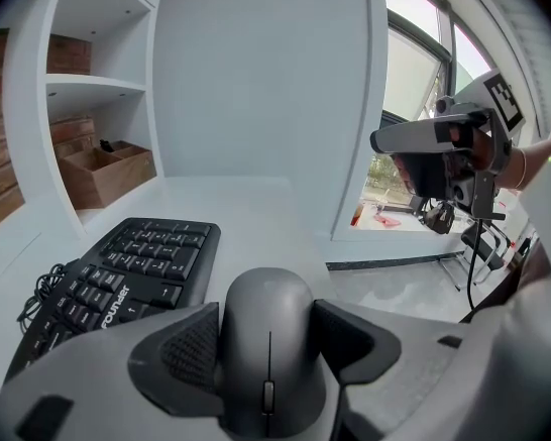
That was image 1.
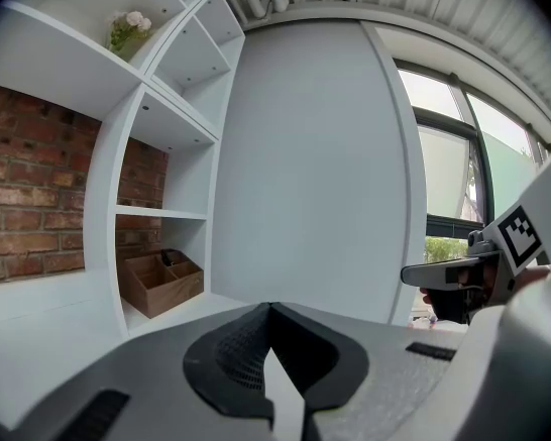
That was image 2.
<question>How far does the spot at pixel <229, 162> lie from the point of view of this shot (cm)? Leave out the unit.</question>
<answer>80.4</answer>
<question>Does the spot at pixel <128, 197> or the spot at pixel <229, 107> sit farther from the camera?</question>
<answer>spot at pixel <229, 107></answer>
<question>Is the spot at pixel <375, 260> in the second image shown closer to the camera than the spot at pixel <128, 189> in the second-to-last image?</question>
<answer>No.</answer>
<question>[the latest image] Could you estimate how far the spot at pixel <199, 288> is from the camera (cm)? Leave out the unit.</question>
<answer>39.9</answer>
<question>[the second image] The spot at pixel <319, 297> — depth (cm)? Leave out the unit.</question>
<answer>65.4</answer>
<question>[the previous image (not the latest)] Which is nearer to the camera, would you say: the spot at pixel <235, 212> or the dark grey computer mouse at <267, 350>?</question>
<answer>dark grey computer mouse at <267, 350></answer>
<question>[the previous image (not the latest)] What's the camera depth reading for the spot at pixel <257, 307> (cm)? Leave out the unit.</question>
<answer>8.0</answer>
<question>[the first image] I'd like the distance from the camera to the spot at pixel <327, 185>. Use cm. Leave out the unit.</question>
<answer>76.4</answer>
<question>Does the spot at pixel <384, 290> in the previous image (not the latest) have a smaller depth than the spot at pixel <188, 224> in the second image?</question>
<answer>No.</answer>
